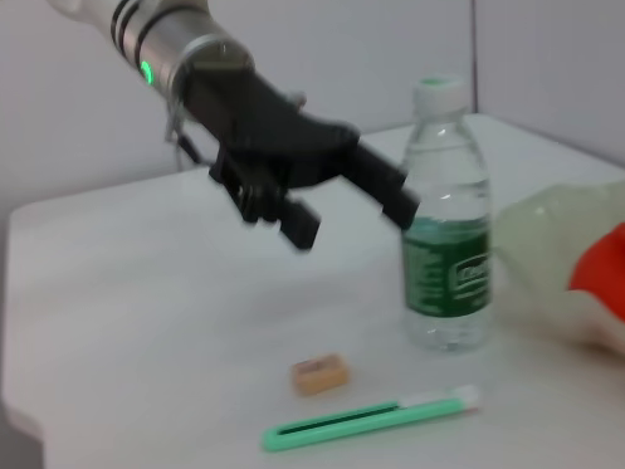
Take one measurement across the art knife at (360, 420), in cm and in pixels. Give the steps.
True span ≈ 12.9 cm
Edges: (262, 441), (478, 397)
Span in pixels = √((478 - 262)² + (441 - 397)²) = 220 px
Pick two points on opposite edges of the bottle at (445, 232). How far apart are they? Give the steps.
True span ≈ 17.8 cm
Edges: (445, 79), (445, 350)
Span in pixels = 350 - 79 = 271 px
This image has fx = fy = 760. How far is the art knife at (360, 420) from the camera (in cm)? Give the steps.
Distance = focal length · true span / span in pixels = 760 · 12.9 / 220 = 44.6 cm
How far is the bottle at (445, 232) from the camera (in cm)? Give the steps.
Distance = focal length · true span / span in pixels = 760 · 17.8 / 271 = 49.9 cm
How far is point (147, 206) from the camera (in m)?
0.811
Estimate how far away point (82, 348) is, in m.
0.552
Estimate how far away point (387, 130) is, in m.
1.010
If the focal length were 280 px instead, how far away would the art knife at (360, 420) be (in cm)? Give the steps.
Distance = focal length · true span / span in pixels = 280 · 12.9 / 220 = 16.4 cm
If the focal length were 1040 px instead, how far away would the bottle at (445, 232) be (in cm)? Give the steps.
Distance = focal length · true span / span in pixels = 1040 · 17.8 / 271 = 68.3 cm
